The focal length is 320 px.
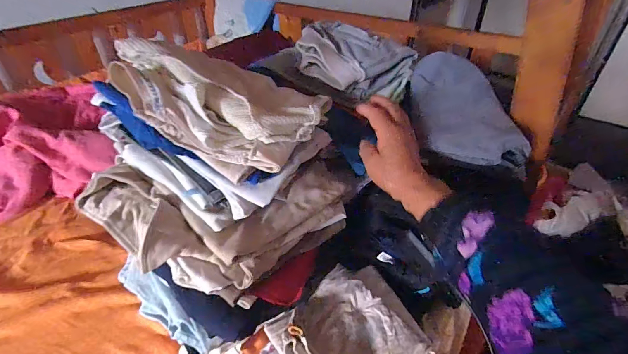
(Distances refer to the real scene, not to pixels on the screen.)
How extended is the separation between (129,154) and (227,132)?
0.159 metres

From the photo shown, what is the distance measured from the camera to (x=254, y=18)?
143.5cm

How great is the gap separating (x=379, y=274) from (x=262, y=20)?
127.0 cm

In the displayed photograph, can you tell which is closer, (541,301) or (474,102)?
(541,301)

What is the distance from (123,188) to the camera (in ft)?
1.339

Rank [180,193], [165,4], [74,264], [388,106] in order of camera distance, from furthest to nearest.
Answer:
1. [165,4]
2. [74,264]
3. [388,106]
4. [180,193]

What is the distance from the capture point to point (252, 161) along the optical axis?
33.1 centimetres

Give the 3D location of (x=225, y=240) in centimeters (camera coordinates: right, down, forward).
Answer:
(-9.5, 6.8, 34.9)

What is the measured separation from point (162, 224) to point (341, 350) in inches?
10.99

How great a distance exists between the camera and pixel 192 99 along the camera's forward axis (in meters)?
0.337

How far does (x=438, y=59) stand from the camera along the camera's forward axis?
54.9cm

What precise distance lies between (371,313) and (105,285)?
0.454 meters

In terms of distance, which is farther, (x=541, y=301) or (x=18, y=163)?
(x=18, y=163)

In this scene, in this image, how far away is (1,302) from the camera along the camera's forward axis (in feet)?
1.734

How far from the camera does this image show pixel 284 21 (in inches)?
53.62

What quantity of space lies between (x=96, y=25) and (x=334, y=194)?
138.5 cm

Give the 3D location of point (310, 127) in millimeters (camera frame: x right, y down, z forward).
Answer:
(-3, -56, 367)

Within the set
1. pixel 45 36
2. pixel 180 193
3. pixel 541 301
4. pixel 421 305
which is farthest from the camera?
pixel 45 36

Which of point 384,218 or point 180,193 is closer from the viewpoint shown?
point 180,193

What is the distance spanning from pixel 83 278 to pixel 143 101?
41.8cm

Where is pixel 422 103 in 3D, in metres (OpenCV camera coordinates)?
(0.169, -0.114, 0.502)

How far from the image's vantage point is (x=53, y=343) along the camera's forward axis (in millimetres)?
483

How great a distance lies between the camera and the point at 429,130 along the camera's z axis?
0.482 meters
